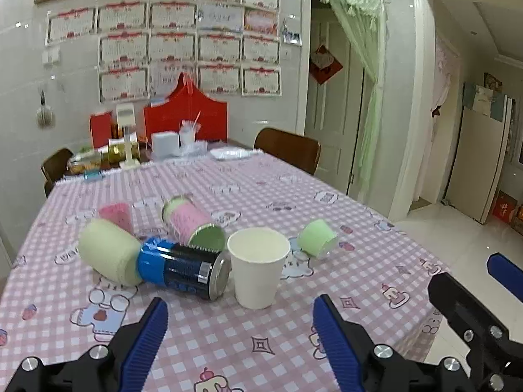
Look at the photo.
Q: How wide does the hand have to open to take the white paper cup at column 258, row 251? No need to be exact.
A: about 60 mm
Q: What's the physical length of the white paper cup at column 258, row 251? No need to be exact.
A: about 102 mm
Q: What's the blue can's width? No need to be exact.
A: about 58 mm
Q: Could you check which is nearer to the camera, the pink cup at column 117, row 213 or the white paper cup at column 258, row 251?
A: the white paper cup
